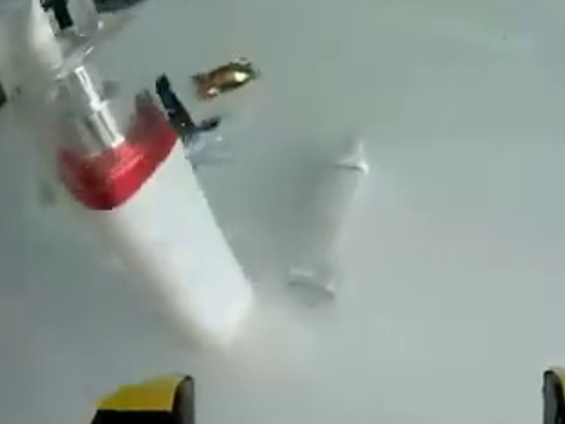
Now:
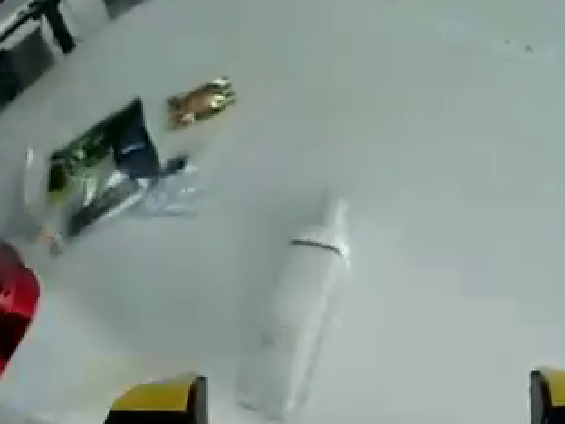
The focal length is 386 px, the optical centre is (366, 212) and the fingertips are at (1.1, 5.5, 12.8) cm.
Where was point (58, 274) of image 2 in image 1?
[89, 233]
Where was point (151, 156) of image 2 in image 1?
[184, 118]
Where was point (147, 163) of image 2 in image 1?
[181, 123]
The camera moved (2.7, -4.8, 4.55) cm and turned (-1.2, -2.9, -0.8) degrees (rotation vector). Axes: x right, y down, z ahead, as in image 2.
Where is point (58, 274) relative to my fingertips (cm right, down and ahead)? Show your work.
Match in image 1: (89, 233)
Lens distortion: too large to triangulate
Estimated depth ≈ 21.3 cm
Right of the camera ≈ -22.5 cm
Down from the camera ≈ 4.5 cm
Offset = (right, down, depth) - fingertips = (-22.5, 4.5, 21.3) - (1.1, 5.5, 12.8) = (-23.6, -1.0, 8.5) cm
Between the fingers? no
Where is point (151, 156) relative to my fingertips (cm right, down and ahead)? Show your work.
Match in image 1: (184, 118)
Lens distortion: too large to triangulate
Estimated depth ≈ 27.1 cm
Right of the camera ≈ -17.2 cm
Down from the camera ≈ -4.5 cm
Offset = (right, down, depth) - fingertips = (-17.2, -4.5, 27.1) - (1.1, 5.5, 12.8) = (-18.3, -10.0, 14.3) cm
Between the fingers? no
